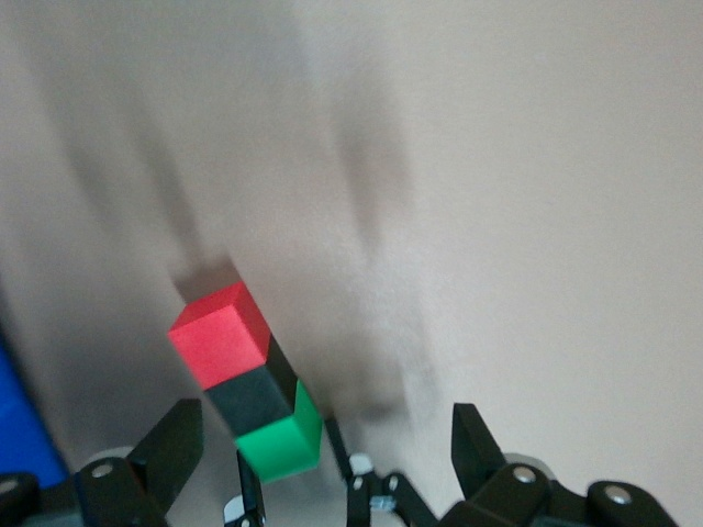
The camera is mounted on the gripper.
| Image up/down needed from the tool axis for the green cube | Down. |
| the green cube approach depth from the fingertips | 2.2 cm. |
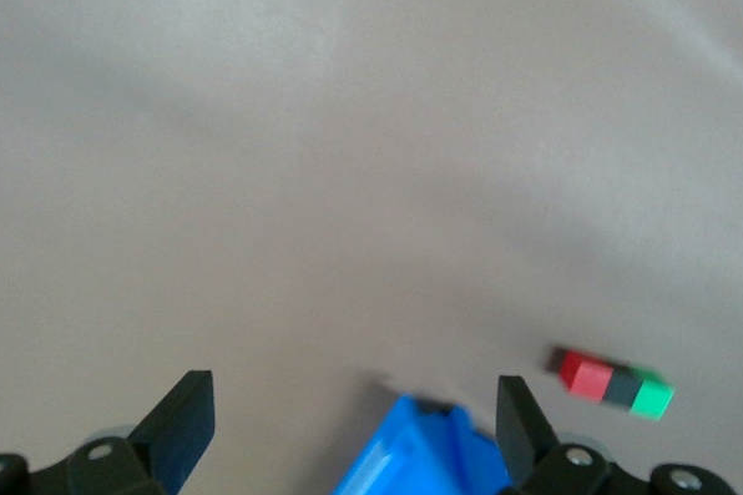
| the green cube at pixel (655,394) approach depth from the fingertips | 30.4 cm. |
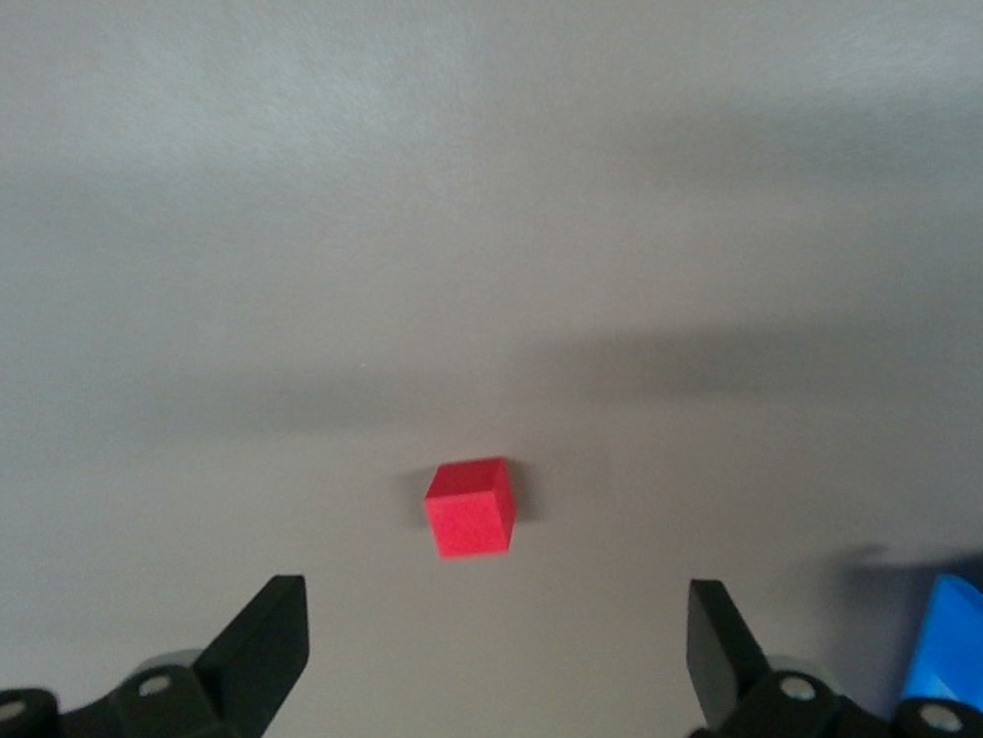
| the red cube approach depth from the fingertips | 13.5 cm. |
